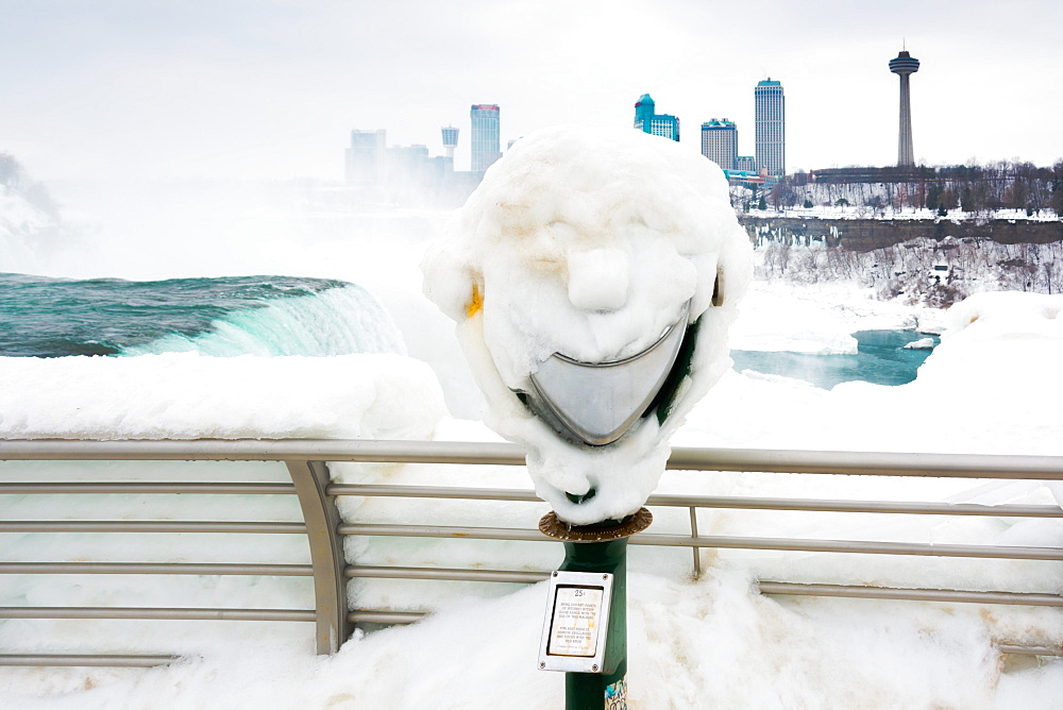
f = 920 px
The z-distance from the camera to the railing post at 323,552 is 11 ft.
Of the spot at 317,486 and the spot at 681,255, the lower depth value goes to the spot at 681,255.
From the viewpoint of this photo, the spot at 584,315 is 8 ft away.
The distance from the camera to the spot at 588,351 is 8 ft.
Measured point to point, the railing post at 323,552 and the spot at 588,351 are 5 ft apart.
